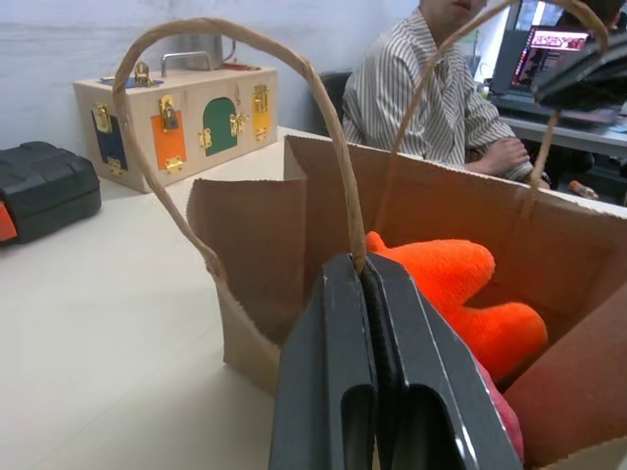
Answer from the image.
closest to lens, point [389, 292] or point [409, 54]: Point [389, 292]
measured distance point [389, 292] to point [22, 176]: 0.53 meters
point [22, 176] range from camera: 0.46 meters
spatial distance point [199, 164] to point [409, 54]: 0.63 meters
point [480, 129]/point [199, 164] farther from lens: Point [480, 129]
